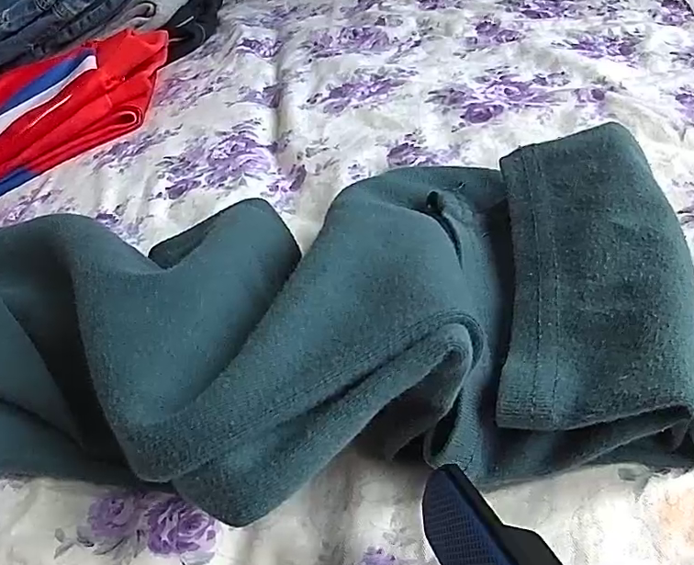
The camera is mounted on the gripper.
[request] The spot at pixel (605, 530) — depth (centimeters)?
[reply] 11.7cm
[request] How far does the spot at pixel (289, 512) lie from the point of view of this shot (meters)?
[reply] 0.145m
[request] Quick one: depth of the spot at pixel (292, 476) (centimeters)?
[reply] 10.7cm
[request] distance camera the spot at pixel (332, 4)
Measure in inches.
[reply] 19.1in
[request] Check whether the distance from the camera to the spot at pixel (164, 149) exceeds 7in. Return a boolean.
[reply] True
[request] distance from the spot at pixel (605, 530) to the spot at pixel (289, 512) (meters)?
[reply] 0.084m
